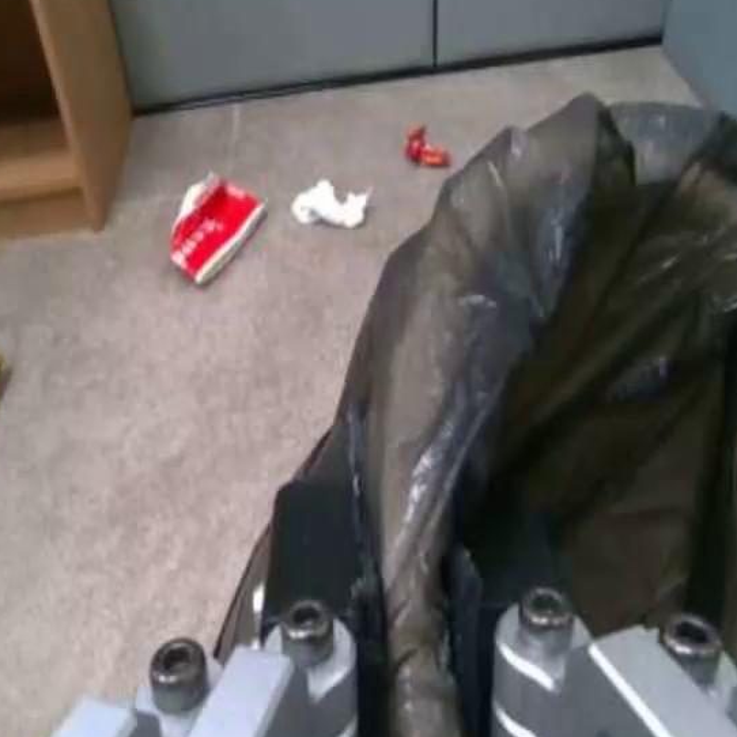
How long is it, the red-and-white packet? Answer in mm. 149 mm.
